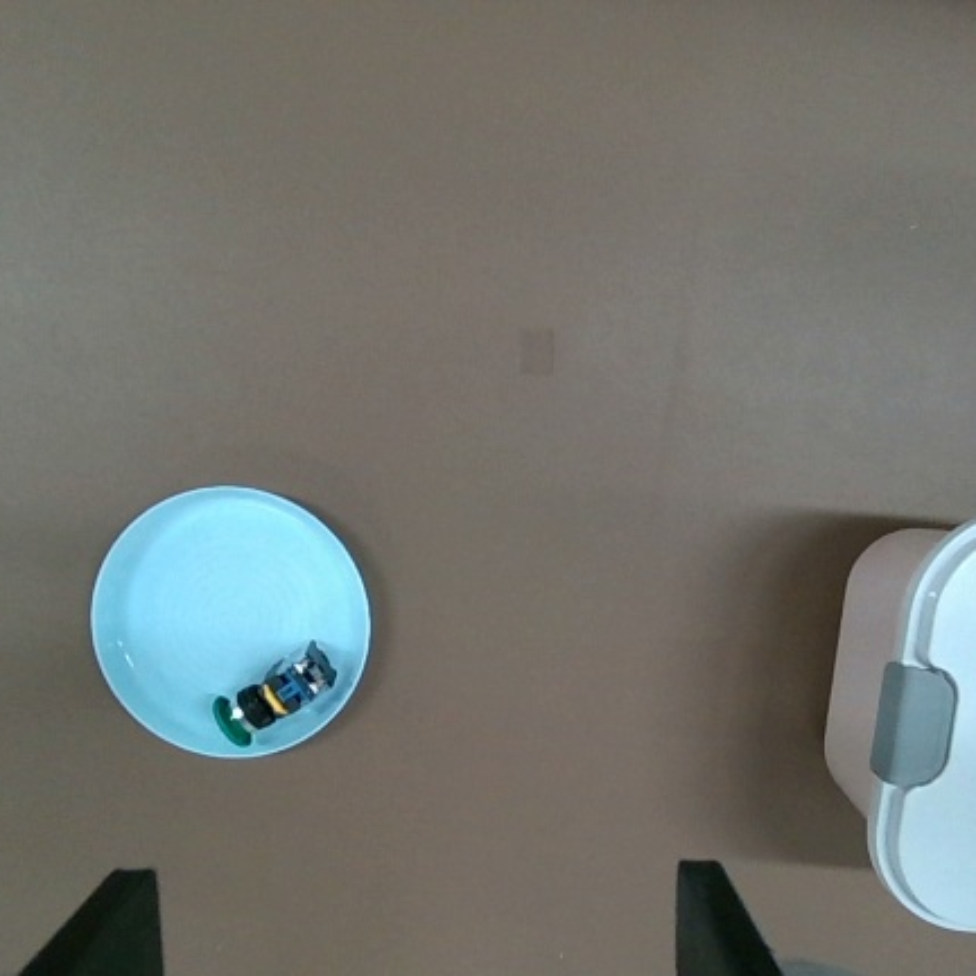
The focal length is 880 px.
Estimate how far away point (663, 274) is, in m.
0.57
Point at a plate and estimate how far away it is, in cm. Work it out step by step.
Pixel: (190, 588)
Edges: (91, 622), (371, 622)
Apparent size = 371 − 91 = 280 px
Real size ≈ 18.7 cm
Distance from the camera = focal length × real size ÷ apparent size = 880 × 18.7 ÷ 280 = 58.8 cm
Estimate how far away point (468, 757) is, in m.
0.61
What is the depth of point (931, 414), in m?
0.59
